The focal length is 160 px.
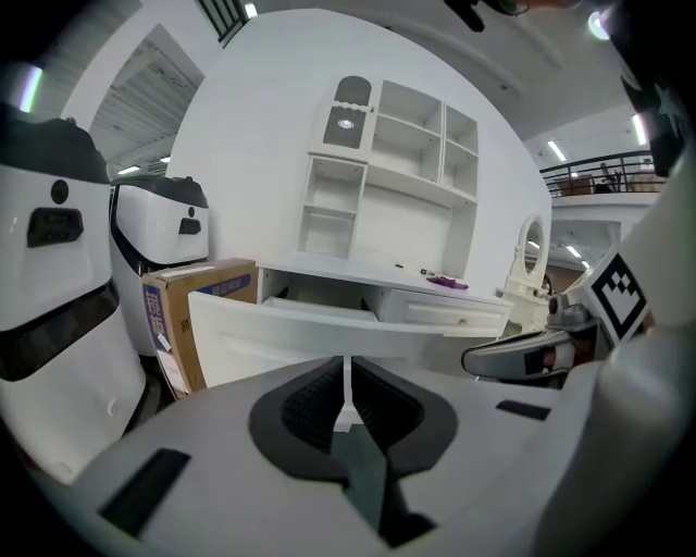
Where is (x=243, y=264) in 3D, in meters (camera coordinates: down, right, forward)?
(-0.064, -0.513, 0.726)

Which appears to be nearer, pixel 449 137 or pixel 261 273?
pixel 261 273

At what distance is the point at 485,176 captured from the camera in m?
0.961

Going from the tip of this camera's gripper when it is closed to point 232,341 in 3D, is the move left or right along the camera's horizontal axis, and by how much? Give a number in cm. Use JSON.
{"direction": "left", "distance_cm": 17.4}

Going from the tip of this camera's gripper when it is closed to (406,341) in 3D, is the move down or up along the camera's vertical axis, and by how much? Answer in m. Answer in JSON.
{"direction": "down", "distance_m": 0.034}

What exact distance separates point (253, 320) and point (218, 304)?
57mm

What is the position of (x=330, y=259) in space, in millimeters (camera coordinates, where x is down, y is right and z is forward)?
(-84, -81, 741)

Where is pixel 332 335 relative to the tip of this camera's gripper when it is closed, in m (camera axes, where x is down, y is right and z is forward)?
(0.022, -0.028, 0.096)

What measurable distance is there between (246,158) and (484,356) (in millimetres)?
1346

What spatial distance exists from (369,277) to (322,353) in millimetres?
293

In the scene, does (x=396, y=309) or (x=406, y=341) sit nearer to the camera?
(x=406, y=341)

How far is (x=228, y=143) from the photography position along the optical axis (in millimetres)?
779

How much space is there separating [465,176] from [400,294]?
1.012 m

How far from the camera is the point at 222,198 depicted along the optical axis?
863 mm

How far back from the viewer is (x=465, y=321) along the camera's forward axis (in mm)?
507

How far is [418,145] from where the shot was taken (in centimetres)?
81.6

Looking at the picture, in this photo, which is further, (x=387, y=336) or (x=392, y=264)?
(x=392, y=264)

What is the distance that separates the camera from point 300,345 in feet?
0.677

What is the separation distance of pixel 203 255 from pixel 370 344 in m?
1.038

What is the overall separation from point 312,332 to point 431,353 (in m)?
0.178

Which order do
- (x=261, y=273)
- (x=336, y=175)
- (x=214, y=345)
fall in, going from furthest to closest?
(x=336, y=175) > (x=261, y=273) > (x=214, y=345)

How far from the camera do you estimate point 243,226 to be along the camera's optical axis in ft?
3.002

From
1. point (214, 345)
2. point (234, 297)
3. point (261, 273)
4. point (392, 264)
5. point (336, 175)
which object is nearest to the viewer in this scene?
point (214, 345)

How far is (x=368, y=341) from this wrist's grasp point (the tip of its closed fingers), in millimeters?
106

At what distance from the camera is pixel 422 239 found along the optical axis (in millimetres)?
1033

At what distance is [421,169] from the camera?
906 millimetres

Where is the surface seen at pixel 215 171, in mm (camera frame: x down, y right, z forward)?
(-723, -893, 816)
